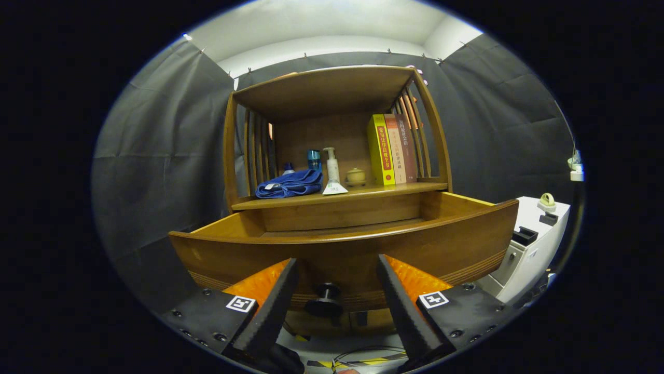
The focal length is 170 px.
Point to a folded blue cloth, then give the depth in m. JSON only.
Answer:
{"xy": [290, 184], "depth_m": 0.462}

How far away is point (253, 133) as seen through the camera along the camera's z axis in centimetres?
53.4

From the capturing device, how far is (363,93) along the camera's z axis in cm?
48.6

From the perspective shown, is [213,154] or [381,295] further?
[213,154]

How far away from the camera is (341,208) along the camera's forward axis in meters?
0.47

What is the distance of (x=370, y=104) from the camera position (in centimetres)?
57.5

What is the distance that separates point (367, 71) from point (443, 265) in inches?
20.84

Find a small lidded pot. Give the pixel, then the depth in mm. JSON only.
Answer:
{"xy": [355, 176], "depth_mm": 606}

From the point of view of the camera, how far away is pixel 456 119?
0.98 metres

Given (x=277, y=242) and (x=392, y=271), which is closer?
(x=392, y=271)

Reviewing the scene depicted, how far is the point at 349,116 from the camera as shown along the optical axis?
2.118 feet

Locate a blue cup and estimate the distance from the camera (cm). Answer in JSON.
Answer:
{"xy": [314, 159], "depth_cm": 64.6}

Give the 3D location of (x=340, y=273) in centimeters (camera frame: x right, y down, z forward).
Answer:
(0.4, 9.5, 15.9)

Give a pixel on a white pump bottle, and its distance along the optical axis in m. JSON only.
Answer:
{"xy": [332, 174], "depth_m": 0.651}

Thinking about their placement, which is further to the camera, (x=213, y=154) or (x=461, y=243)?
(x=213, y=154)

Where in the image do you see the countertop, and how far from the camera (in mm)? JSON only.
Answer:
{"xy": [404, 188], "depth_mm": 364}

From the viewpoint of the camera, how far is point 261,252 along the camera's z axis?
16.1 cm

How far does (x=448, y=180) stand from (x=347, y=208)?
279 mm

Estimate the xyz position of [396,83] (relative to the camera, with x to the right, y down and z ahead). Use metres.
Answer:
(0.193, -0.406, 0.408)

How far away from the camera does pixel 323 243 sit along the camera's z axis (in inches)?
6.11

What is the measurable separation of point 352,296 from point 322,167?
1.928 ft

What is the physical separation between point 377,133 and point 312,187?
266 millimetres

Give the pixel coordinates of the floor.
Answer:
[358, 358]
